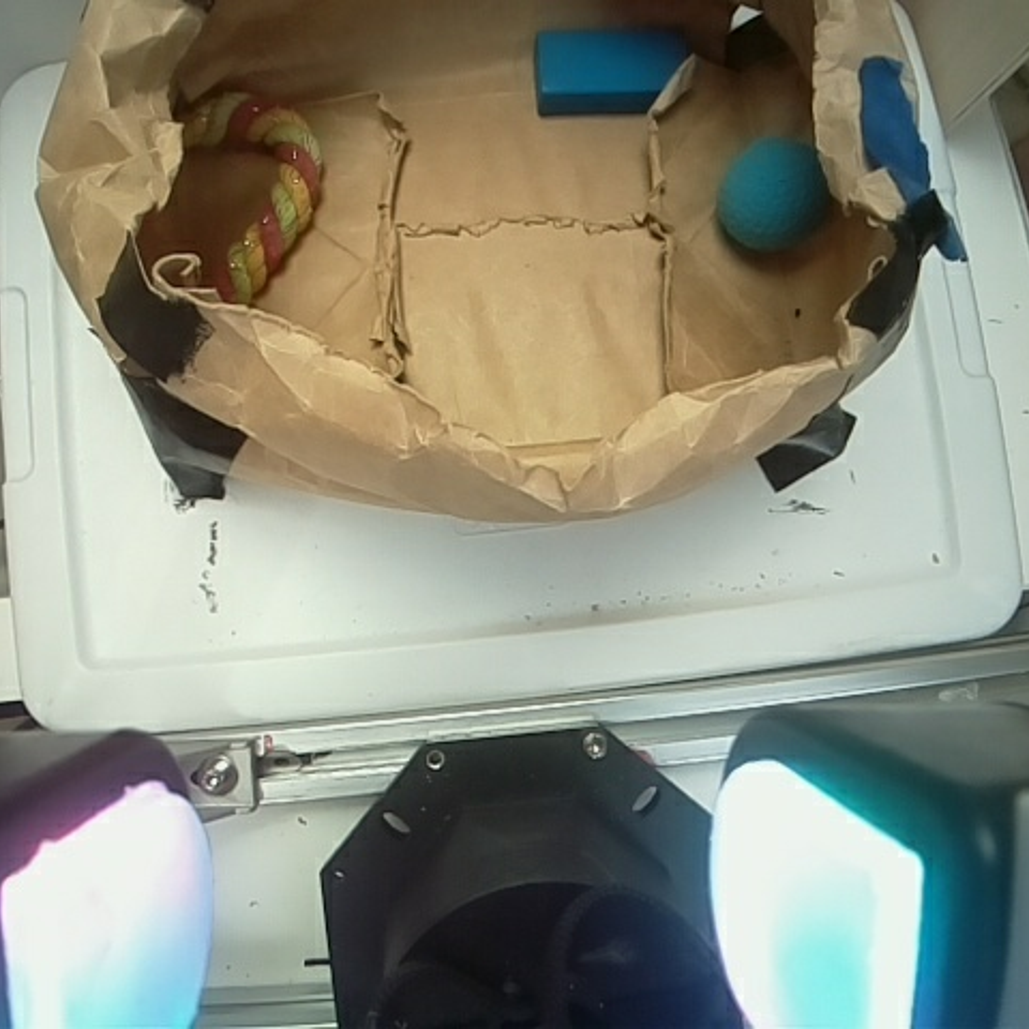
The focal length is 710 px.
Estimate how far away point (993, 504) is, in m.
0.285
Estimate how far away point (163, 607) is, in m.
0.285
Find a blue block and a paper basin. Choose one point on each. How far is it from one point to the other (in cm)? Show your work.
Blue block: at (609, 71), depth ≈ 27.9 cm
Paper basin: at (427, 461), depth ≈ 16.2 cm
Difference in the image plane ≈ 18.5 cm
Depth difference = 27.9 − 16.2 = 11.7 cm
Total distance = √(difference in the image plane² + depth difference²) = √(18.5² + 11.7²) = 21.9 cm
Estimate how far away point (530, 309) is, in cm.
28.0
